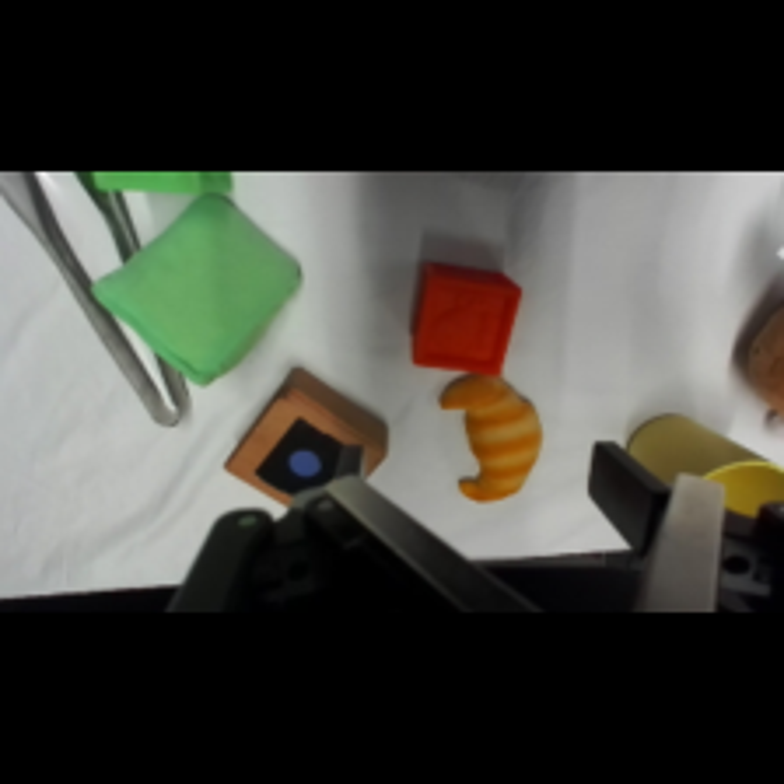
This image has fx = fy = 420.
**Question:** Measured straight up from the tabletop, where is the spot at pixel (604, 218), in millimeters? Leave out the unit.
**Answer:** 0

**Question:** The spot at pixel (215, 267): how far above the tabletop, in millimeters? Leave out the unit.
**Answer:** 37

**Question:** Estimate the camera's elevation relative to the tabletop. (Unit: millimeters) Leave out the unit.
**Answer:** 305

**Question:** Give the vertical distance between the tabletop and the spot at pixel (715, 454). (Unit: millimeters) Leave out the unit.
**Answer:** 61

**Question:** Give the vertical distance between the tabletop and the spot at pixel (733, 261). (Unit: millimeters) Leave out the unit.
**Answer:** 0

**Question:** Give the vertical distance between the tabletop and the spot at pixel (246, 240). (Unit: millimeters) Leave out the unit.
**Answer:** 18

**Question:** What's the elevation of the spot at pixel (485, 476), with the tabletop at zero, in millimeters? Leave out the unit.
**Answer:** 19

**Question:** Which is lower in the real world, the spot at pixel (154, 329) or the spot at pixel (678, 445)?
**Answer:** spot at pixel (678, 445)

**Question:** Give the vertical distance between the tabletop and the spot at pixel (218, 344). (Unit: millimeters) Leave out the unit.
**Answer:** 60

